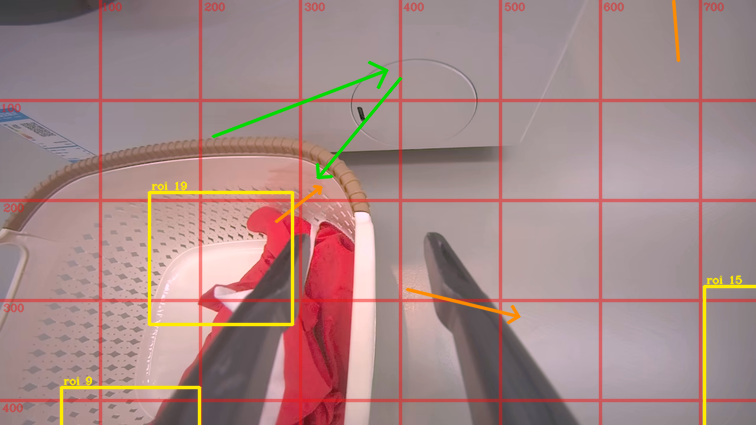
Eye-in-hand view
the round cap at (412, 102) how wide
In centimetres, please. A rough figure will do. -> 11 cm.
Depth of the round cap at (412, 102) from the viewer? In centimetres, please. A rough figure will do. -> 25 cm.
